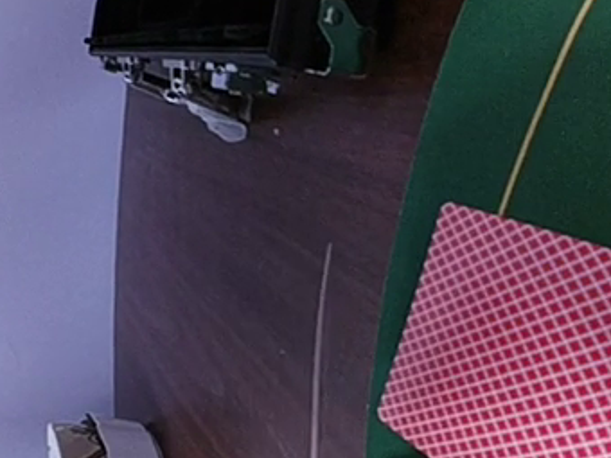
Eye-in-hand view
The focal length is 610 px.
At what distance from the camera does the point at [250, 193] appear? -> 272 mm
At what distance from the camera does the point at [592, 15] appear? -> 117 mm
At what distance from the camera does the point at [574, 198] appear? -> 124 mm
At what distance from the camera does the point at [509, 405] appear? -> 129 mm
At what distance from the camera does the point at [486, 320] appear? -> 140 mm
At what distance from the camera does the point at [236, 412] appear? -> 292 mm
